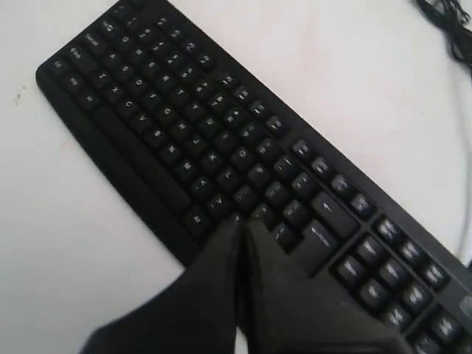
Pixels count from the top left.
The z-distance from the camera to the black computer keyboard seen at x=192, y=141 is 11.5 inches.
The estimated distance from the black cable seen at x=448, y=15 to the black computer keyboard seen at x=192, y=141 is 9.9 inches.
